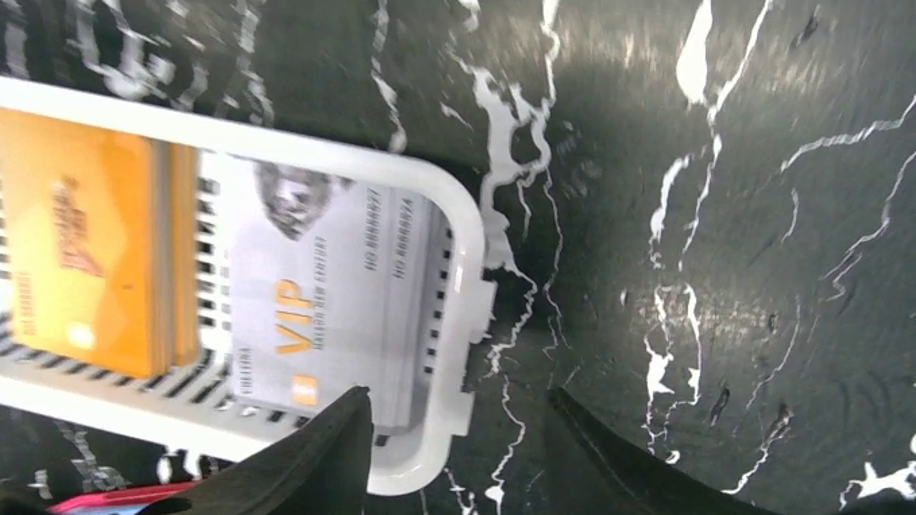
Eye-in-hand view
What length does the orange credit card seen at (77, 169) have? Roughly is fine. approx. 8 cm
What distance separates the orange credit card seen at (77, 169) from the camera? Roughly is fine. approx. 18 cm
